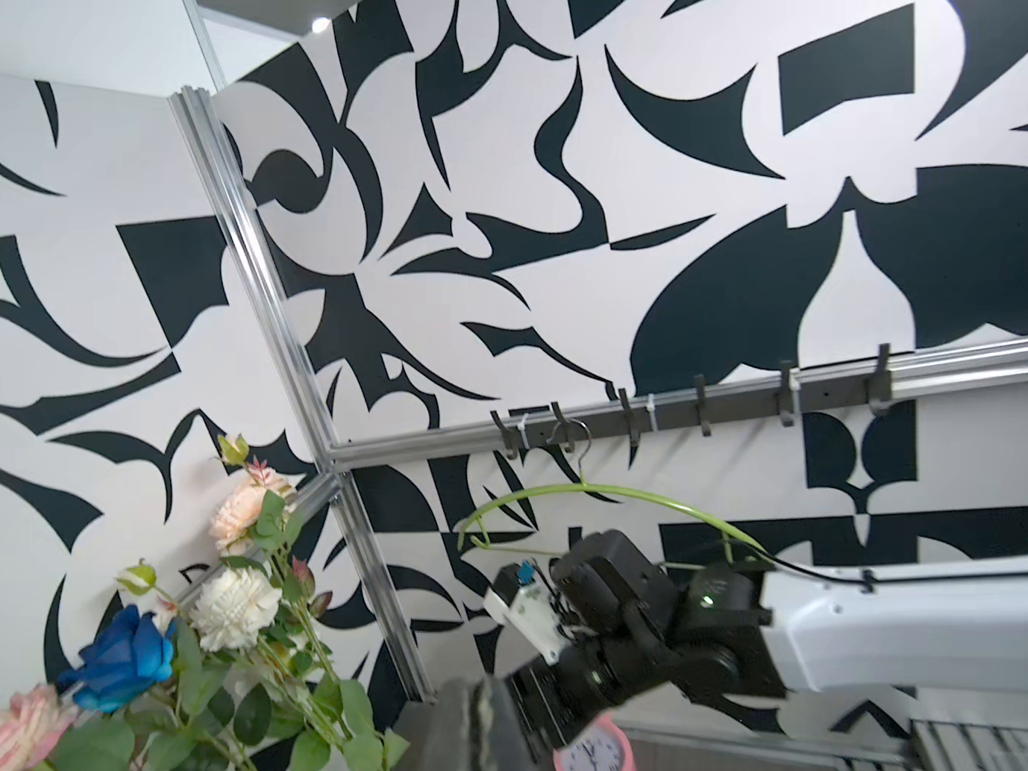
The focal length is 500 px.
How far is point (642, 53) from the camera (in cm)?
46.7
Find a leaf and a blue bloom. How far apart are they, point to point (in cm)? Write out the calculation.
Leaf: pixel (309, 753), depth ≈ 44.9 cm
Blue bloom: pixel (130, 654), depth ≈ 32.1 cm
Difference across the image ≈ 15.8 cm
Depth difference = 44.9 - 32.1 = 12.8 cm
Total distance = √(difference across the image² + depth difference²) = √(15.8² + 12.8²) = 20.3 cm
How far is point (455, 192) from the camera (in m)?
0.581
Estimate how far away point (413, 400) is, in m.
0.718
